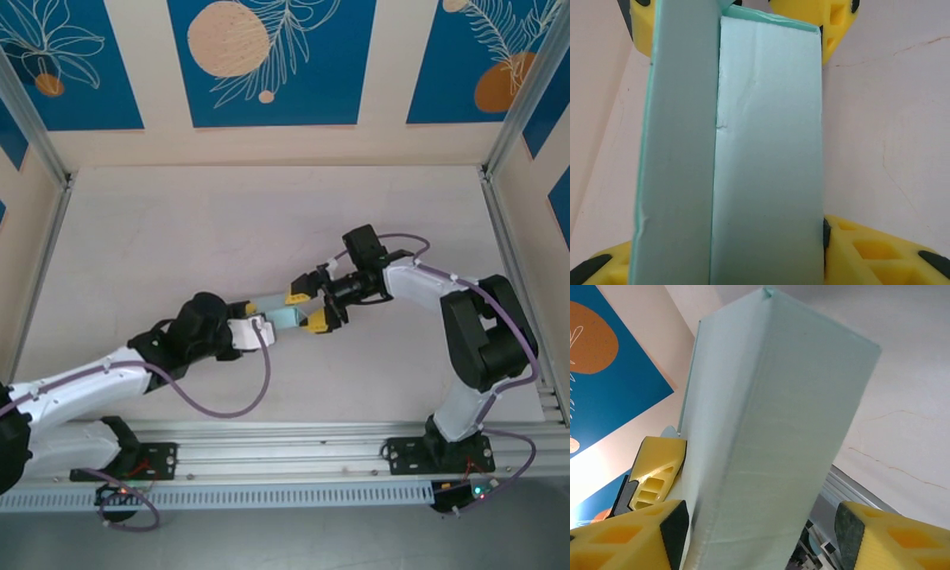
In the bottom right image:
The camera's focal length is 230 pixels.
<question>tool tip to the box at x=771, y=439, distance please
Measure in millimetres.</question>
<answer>About 37 mm.</answer>
